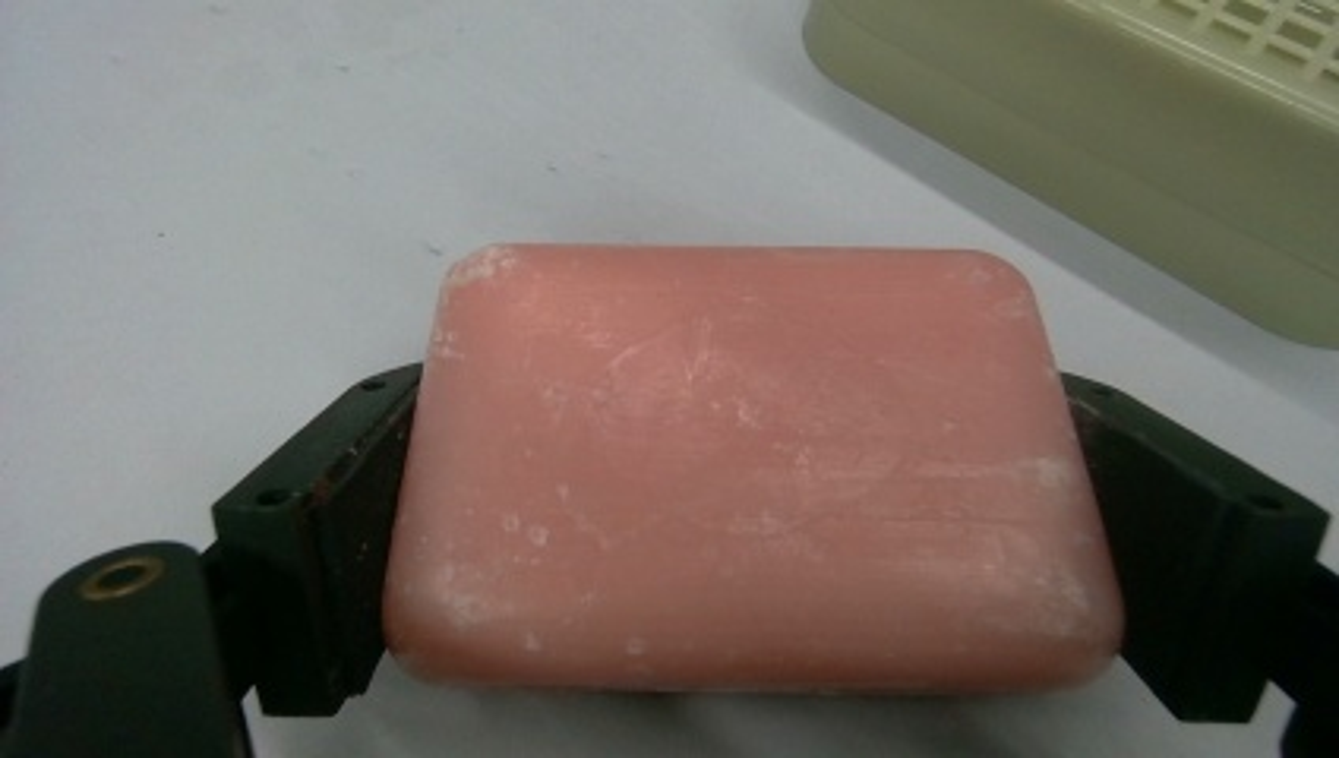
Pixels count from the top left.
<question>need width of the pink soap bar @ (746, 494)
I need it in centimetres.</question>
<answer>roughly 4.8 centimetres</answer>
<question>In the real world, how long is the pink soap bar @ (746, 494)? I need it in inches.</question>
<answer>roughly 2.8 inches</answer>
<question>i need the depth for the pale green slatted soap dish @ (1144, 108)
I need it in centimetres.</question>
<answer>roughly 10.5 centimetres</answer>
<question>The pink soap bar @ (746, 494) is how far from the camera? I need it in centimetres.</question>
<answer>roughly 6.8 centimetres</answer>
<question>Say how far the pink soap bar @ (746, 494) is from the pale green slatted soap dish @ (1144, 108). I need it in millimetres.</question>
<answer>roughly 92 millimetres</answer>
